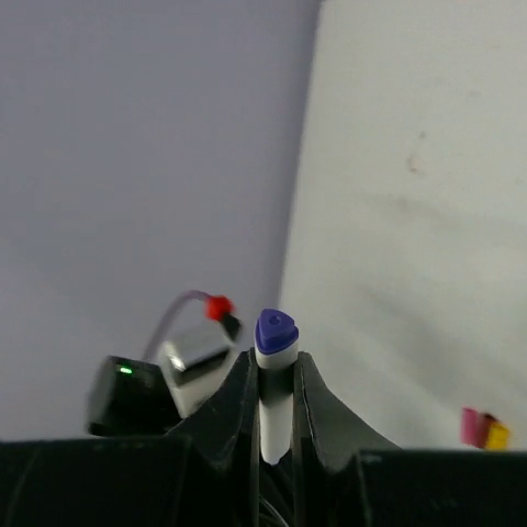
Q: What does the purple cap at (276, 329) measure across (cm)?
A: 1.2
